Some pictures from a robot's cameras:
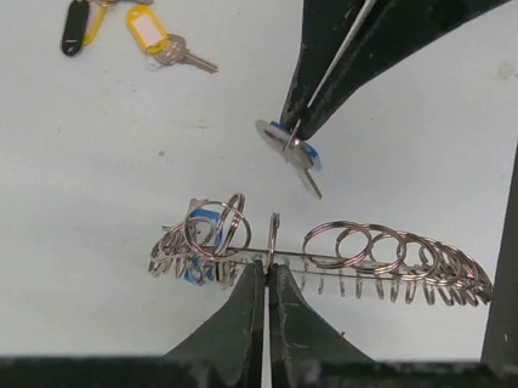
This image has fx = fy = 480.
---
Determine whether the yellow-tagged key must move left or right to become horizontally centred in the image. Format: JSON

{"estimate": "right"}

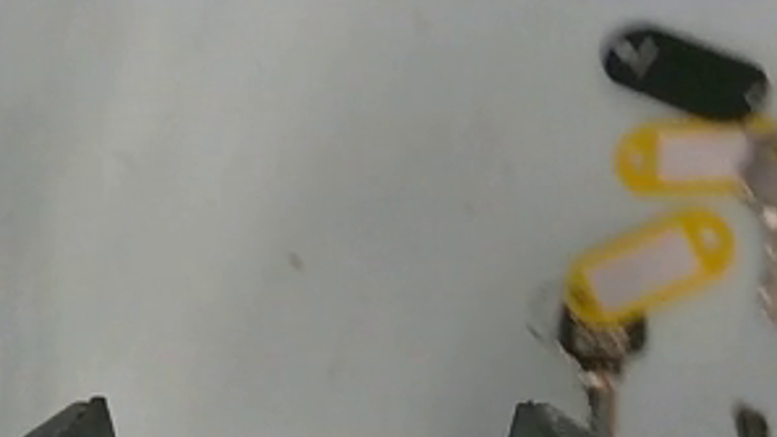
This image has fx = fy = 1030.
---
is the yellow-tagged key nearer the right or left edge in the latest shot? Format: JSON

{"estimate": "right"}

